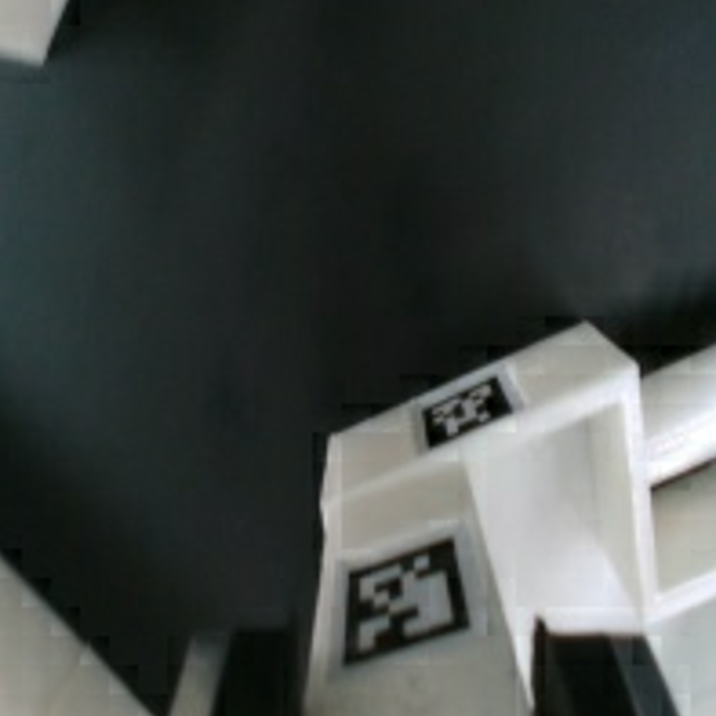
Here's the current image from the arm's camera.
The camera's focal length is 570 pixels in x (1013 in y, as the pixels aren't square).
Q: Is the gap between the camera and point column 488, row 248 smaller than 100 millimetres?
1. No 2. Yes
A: 1
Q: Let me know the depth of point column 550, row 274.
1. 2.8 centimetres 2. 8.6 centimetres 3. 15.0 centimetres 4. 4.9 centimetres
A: 3
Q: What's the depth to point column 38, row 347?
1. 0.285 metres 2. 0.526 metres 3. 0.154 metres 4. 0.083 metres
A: 3
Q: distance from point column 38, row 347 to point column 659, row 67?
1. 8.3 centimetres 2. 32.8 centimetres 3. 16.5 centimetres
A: 3
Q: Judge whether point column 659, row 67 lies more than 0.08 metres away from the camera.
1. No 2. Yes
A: 2
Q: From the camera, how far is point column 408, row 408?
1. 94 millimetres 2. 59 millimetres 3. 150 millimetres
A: 3
